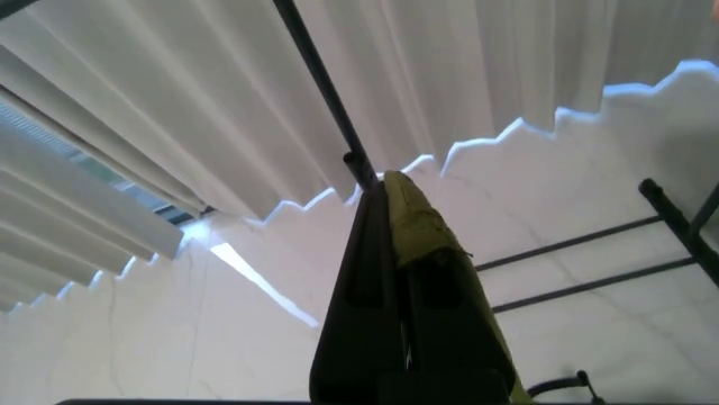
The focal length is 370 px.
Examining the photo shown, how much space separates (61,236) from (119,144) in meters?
0.558

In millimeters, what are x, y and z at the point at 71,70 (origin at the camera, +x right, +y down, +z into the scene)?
(-856, -398, 1067)

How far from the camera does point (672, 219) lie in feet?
3.423

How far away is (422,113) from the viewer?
1.257 meters

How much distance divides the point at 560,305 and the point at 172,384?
1.361m

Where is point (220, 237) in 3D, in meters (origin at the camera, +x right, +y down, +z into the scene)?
(-0.636, 0.156, 1.673)

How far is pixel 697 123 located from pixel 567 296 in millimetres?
755

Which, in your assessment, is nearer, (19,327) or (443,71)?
(443,71)

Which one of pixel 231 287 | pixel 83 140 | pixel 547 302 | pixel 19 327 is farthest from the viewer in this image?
pixel 19 327

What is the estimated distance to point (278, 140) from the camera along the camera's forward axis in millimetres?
1337

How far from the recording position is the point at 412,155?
1.477 m

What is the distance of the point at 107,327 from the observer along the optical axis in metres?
1.619

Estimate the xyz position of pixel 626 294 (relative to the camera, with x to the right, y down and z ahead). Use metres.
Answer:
(0.741, 0.250, 1.003)

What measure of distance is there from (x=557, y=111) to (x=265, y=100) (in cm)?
108.0

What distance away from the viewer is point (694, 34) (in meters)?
1.196

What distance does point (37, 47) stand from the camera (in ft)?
3.307

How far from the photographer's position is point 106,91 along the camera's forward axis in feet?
3.711

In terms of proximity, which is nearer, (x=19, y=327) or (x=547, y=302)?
(x=547, y=302)

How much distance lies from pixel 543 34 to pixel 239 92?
3.133ft

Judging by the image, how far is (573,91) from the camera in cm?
129.8

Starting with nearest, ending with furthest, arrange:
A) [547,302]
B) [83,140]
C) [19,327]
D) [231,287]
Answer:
1. [547,302]
2. [83,140]
3. [231,287]
4. [19,327]

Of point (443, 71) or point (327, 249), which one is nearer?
point (443, 71)

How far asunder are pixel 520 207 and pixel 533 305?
346 mm
